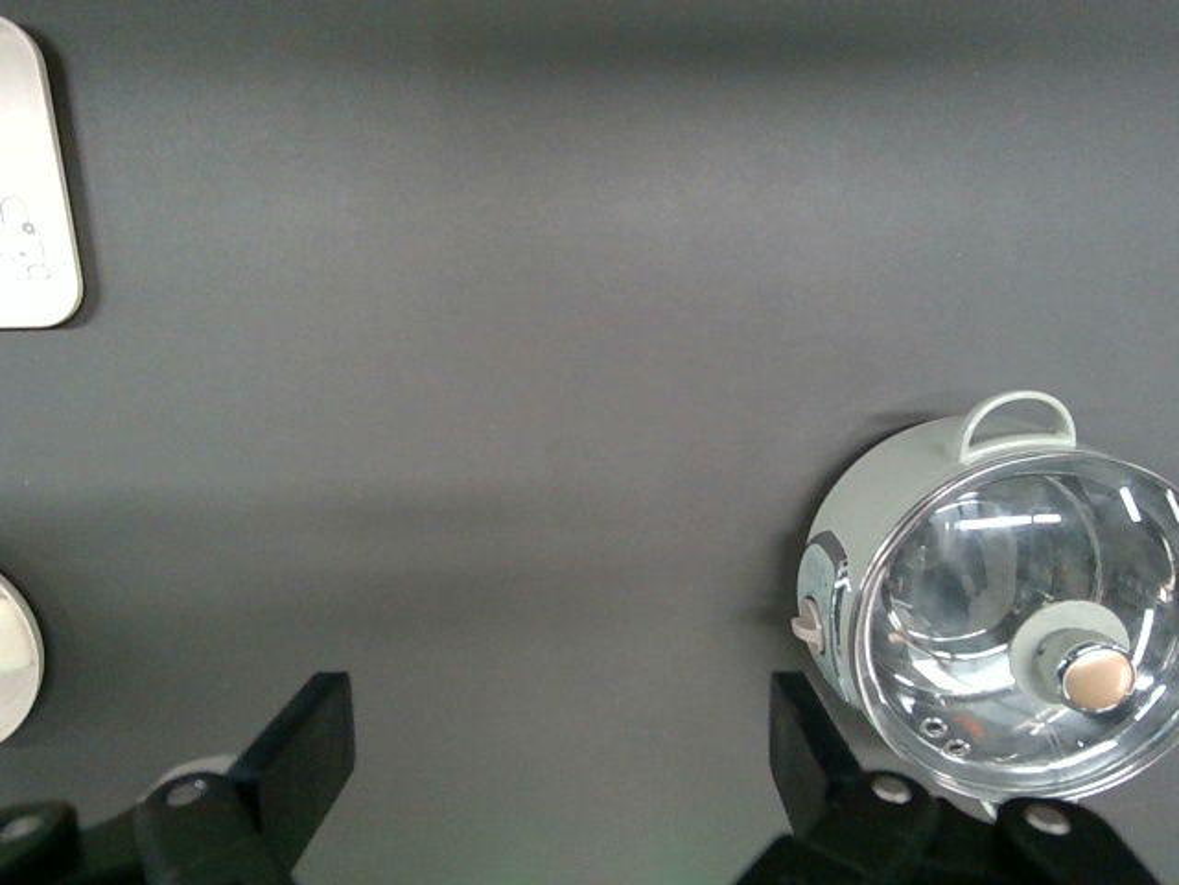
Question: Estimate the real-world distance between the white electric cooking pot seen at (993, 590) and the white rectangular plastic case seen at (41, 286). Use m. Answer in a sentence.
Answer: The distance of the white electric cooking pot seen at (993, 590) from the white rectangular plastic case seen at (41, 286) is about 0.772 meters.

